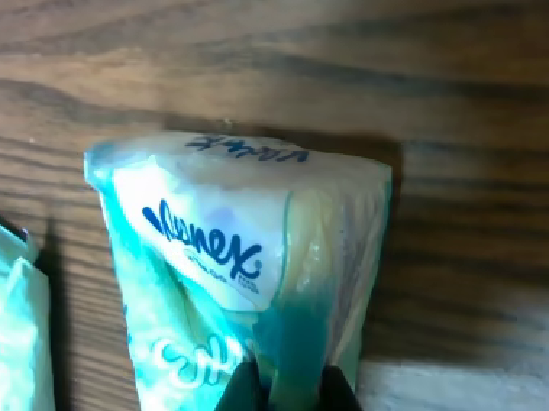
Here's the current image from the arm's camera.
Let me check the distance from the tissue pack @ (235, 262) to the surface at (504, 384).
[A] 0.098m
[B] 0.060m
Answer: B
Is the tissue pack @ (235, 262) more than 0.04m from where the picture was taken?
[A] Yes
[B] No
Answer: A
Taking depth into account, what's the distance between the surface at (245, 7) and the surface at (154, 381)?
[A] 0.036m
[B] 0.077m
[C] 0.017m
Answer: B
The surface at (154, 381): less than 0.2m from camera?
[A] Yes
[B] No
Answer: A
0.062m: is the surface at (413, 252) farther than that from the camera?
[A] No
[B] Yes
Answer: B
